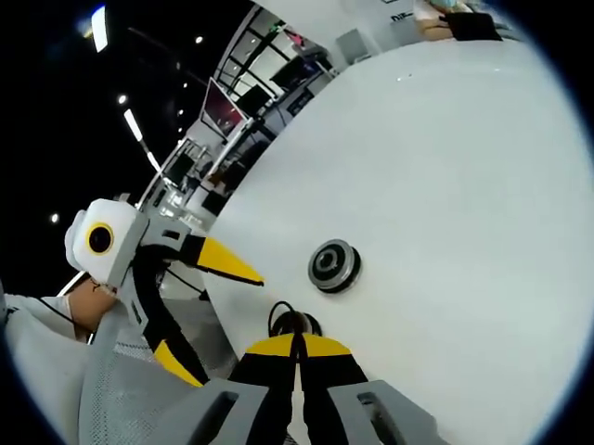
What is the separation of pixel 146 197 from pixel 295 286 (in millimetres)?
5471

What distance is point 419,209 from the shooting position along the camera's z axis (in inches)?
5.42

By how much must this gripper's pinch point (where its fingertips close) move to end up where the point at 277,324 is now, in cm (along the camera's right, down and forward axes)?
(-2.2, 1.1, 2.3)

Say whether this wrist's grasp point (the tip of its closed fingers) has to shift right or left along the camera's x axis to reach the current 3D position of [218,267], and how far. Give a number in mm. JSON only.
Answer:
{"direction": "left", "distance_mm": 56}

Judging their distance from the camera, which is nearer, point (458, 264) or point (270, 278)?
point (458, 264)

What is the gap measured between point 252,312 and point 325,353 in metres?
0.15

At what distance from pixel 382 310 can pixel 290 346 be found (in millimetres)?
72

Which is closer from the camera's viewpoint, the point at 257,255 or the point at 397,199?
the point at 397,199

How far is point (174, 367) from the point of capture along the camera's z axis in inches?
3.50

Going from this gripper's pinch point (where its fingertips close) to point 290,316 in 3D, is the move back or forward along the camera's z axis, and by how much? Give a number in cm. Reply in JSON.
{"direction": "forward", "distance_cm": 2.1}

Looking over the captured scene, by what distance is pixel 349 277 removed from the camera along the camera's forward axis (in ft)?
0.46

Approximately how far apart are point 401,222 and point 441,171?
0.07 m

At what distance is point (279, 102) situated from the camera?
1704 mm

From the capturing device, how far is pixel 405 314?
106mm

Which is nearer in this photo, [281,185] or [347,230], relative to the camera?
[347,230]

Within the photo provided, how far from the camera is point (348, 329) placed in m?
0.13

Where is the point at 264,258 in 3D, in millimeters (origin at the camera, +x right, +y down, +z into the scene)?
(-47, 29, 256)

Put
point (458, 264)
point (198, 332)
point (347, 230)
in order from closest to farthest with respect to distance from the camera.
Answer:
point (458, 264) → point (347, 230) → point (198, 332)

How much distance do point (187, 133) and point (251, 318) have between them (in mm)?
5444

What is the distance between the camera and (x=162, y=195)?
4082 mm

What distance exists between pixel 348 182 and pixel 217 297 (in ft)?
0.86

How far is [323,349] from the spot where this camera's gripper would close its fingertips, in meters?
0.05

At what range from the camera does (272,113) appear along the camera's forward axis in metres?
1.69

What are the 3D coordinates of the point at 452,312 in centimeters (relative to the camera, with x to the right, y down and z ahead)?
(9.2, 4.6, 8.4)

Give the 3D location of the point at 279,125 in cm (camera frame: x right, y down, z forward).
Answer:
(-19.9, -113.9, 178.1)

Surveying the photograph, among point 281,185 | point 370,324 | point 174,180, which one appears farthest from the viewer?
point 174,180

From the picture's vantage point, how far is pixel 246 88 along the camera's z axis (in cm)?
292.7
